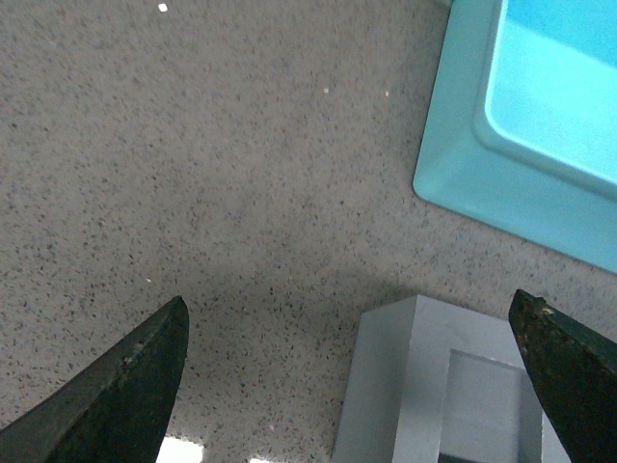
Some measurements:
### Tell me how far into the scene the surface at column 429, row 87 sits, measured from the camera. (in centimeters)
32.7 centimeters

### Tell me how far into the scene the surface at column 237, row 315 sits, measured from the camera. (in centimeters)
23.5 centimeters

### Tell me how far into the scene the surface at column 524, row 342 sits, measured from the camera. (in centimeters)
9.6 centimeters

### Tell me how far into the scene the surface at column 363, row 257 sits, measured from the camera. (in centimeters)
26.5 centimeters

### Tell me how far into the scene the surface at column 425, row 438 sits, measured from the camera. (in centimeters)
15.9 centimeters

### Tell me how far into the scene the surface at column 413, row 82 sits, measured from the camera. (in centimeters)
32.5 centimeters

